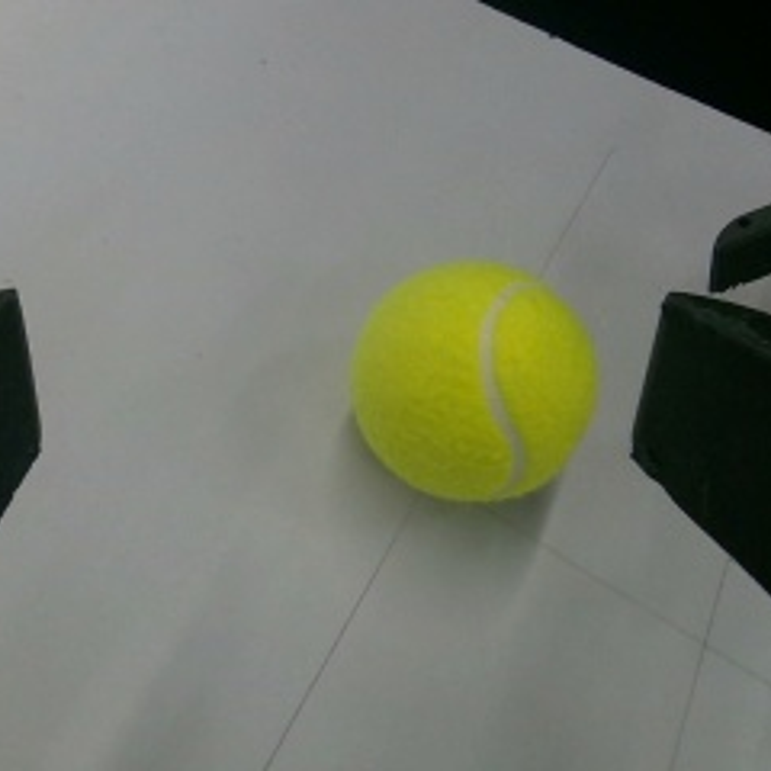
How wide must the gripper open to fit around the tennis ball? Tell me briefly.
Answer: The real width of the tennis ball is roughly 6.1 centimetres.
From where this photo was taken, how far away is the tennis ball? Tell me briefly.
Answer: The camera sees the tennis ball at a depth of 16.6 centimetres.
